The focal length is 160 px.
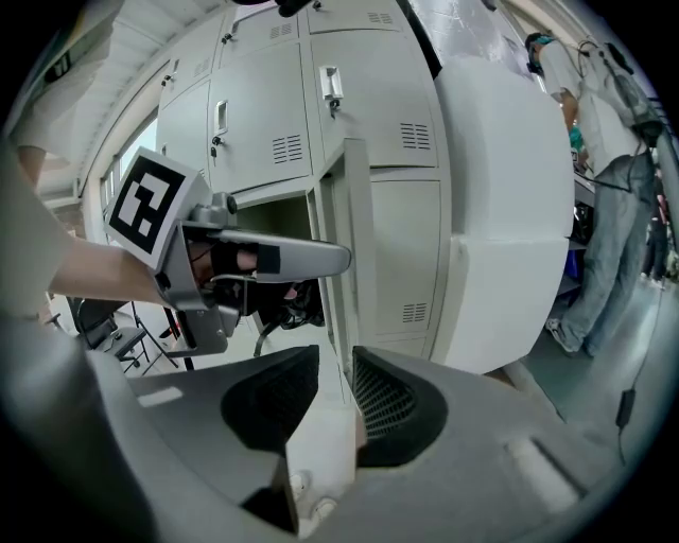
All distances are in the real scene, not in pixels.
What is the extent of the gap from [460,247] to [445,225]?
6.5 centimetres

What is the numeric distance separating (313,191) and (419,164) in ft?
0.804

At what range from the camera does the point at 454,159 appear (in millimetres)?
306

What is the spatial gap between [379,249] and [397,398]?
33.4 centimetres

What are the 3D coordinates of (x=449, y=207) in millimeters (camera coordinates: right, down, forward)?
(265, -144, 321)

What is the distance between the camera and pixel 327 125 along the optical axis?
27.7cm

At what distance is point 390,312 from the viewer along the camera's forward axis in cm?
42.8

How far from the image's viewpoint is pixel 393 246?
0.365 metres

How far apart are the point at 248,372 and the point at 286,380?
0.072ft

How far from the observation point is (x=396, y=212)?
1.110ft

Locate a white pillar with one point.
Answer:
(509, 212)

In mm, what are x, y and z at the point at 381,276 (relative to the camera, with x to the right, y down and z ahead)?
(111, 20, 392)

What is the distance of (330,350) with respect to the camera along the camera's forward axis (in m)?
0.491

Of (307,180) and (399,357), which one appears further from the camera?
(307,180)

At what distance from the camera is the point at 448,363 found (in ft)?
1.280

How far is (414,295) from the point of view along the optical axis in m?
0.405

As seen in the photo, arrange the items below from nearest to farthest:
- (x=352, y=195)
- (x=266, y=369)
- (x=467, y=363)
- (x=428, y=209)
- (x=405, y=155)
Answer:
(x=266, y=369) < (x=352, y=195) < (x=405, y=155) < (x=428, y=209) < (x=467, y=363)

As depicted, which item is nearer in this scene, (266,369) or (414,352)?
(266,369)
